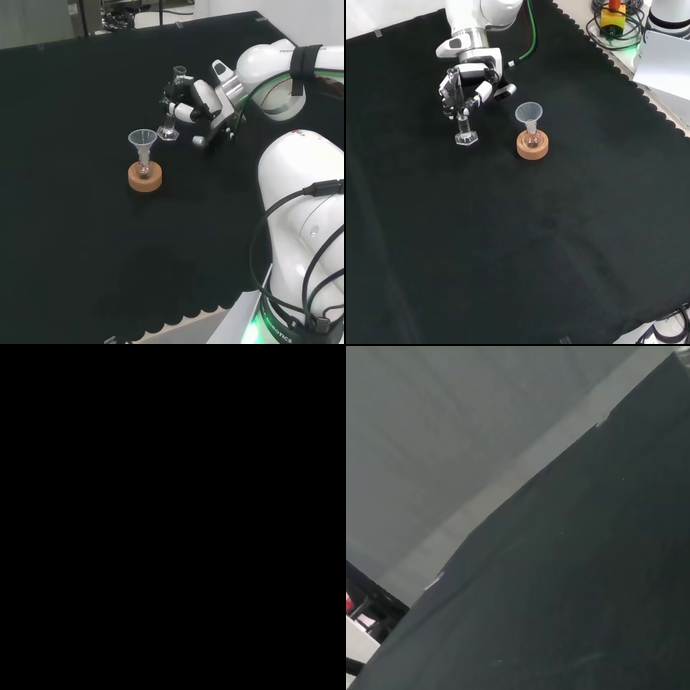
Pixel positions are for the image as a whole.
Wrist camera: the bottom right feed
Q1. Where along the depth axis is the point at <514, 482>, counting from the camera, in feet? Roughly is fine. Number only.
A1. 5

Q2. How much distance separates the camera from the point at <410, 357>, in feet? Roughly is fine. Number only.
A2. 5

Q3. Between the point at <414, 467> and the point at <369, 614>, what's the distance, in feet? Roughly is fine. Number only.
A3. 7

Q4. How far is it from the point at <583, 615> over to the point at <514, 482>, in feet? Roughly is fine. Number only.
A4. 4

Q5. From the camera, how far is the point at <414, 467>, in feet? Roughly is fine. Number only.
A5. 5

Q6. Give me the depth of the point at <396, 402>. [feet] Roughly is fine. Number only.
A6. 5

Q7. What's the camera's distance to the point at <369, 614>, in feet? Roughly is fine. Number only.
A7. 11

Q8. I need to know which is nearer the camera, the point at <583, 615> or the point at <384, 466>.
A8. point at <583, 615>

